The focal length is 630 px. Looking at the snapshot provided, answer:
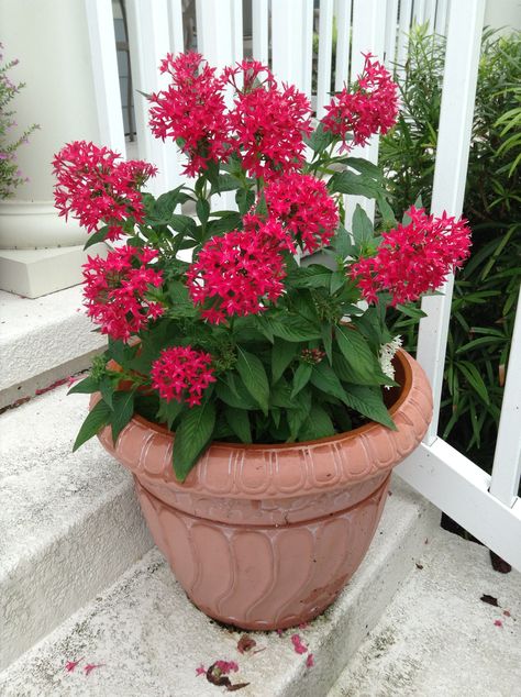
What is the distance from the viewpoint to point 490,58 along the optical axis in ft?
5.00

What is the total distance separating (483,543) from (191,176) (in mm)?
1074

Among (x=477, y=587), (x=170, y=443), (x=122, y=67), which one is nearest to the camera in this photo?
(x=170, y=443)

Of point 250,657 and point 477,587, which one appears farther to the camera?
point 477,587

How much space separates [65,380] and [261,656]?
84 centimetres

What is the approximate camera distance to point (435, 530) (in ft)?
5.22

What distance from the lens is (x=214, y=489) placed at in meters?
0.93

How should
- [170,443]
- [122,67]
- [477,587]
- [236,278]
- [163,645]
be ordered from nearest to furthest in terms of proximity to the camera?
[236,278] → [170,443] → [163,645] → [477,587] → [122,67]

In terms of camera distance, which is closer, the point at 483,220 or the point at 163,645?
the point at 163,645

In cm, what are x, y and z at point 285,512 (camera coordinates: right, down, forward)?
(4, 26, 99)

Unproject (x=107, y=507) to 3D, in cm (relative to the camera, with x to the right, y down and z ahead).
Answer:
(-29, 30, 120)

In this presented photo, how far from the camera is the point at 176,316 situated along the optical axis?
0.86 m

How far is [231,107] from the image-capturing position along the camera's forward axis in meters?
1.59

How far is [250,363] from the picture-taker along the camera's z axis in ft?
2.90

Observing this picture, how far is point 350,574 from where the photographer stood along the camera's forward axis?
117 centimetres

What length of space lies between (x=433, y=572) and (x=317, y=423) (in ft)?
2.38

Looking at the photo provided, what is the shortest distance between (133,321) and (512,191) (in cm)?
106

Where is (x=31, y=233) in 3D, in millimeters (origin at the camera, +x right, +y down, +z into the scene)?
(-601, -301, 1665)

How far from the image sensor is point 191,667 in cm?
111

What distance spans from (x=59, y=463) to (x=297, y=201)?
0.83m

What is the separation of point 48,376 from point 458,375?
1027 mm

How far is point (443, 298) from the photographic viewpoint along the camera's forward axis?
3.95 ft
